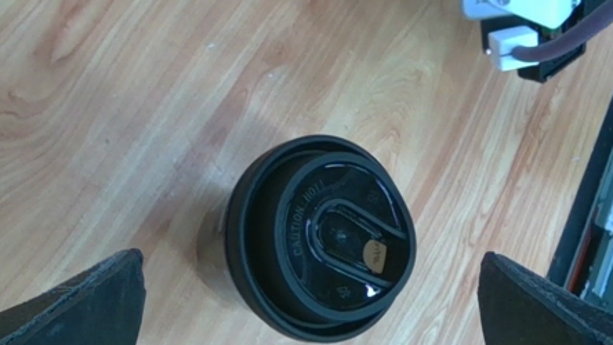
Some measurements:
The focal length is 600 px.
Tell me: pixel [383, 300] or pixel [8, 276], which is nearer the camera?
Pixel [383, 300].
How far away does pixel [374, 240] sit from the point where this was shot?
It's 0.259 m away.
How far away does pixel [430, 95] sit from the point where this was shot?
The depth is 0.424 m.
what is distance of pixel [29, 129] to the camera
Around 0.303 m.
Camera distance of pixel [164, 10]?
About 0.347 m.
how far away is pixel [351, 323] from the camera in this shot
Roughly 0.257 m.
In the actual world, pixel [8, 276] is how far from pixel [29, 129]?
About 0.074 m.
